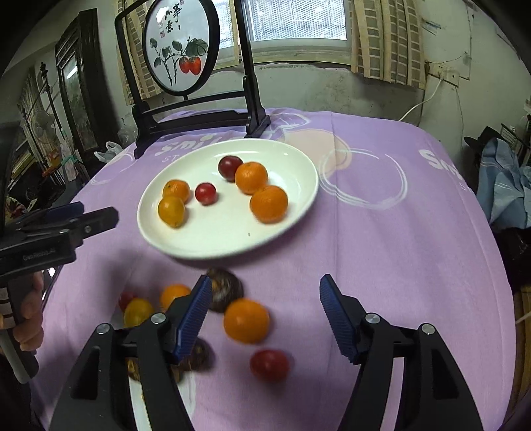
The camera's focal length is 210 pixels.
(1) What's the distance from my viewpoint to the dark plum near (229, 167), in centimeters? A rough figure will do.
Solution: Roughly 28 centimeters.
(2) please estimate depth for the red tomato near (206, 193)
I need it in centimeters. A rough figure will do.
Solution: I'd say 26 centimeters.
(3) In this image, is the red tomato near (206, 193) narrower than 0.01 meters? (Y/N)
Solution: N
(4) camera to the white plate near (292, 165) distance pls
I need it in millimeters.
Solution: The white plate near (292, 165) sits about 294 millimeters away.
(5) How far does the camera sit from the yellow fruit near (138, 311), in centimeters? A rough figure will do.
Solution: 15 centimeters from the camera.
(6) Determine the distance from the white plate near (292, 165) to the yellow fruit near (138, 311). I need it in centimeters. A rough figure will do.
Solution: It's about 27 centimeters.
